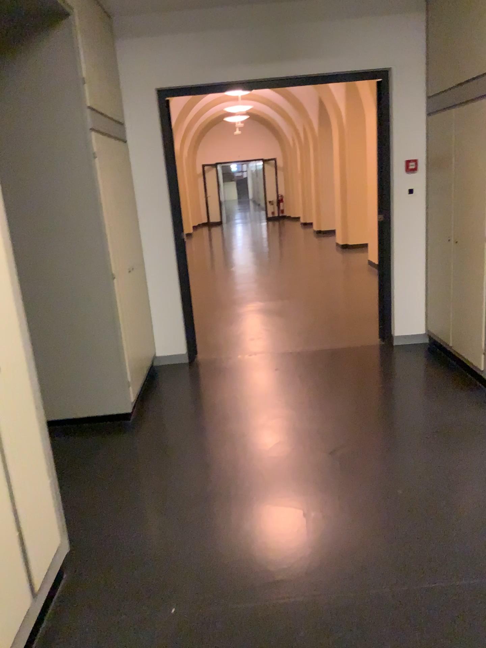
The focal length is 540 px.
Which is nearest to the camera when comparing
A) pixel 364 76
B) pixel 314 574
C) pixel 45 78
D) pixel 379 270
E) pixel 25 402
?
pixel 25 402

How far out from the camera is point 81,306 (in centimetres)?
334

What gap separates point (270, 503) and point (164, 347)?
7.58 feet

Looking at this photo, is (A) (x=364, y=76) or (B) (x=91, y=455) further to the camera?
(A) (x=364, y=76)

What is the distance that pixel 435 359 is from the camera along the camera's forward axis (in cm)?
430

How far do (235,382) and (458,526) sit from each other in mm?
2100

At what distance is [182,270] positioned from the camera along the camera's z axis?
4.59 metres

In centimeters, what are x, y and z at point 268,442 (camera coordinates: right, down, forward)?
(15, 73, 312)

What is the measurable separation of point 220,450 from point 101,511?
0.77 metres

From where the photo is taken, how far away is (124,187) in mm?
4141

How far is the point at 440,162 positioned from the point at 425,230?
0.52 m

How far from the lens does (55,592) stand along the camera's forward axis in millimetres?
2027

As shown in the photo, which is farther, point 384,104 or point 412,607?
point 384,104

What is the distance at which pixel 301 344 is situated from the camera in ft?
15.9

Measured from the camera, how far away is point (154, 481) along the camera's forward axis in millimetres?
2814

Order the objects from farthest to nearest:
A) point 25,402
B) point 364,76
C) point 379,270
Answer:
point 379,270 → point 364,76 → point 25,402

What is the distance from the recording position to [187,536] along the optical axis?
2346mm

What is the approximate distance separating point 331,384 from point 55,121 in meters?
2.50

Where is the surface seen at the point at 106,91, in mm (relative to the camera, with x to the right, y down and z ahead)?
(-919, -1530, 3656)

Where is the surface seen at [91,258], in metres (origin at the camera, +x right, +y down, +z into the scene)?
(-0.91, -0.35, 3.26)

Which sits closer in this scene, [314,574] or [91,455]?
[314,574]

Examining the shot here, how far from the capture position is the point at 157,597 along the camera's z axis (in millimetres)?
2014

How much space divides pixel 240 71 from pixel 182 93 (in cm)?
48
